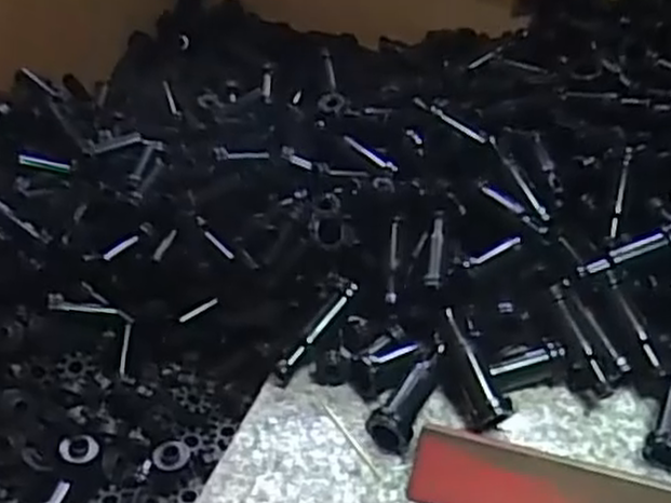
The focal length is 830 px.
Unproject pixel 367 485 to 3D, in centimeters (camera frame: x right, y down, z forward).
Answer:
(1.6, 11.7, 41.3)

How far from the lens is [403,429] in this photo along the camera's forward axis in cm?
41.9

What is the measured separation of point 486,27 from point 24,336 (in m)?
0.474

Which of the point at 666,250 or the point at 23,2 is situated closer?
the point at 666,250

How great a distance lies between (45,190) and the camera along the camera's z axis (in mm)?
494

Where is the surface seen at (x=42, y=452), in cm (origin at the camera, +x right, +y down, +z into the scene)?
(-15.1, 10.4, 43.2)

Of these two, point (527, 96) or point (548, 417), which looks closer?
point (548, 417)

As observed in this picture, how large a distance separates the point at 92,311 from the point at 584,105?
1.151ft

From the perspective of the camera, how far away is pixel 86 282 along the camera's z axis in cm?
49.3

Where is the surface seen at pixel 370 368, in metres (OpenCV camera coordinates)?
(0.019, 0.063, 0.447)

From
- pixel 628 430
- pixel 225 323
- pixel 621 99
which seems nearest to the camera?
pixel 628 430

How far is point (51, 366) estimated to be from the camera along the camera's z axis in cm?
46.1

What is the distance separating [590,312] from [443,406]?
4.10 inches

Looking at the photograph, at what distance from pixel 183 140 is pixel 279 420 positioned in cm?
21.1

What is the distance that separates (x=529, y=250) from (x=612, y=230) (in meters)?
0.063

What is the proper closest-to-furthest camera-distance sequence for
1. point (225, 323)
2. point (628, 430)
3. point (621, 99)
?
point (628, 430), point (225, 323), point (621, 99)

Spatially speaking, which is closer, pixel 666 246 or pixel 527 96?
pixel 666 246

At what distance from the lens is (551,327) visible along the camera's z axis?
46.7cm

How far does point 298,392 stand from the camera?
1.517ft

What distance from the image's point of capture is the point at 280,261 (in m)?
0.488

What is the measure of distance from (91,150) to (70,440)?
0.190 meters

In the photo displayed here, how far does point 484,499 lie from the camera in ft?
1.303

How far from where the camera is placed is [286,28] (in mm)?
765
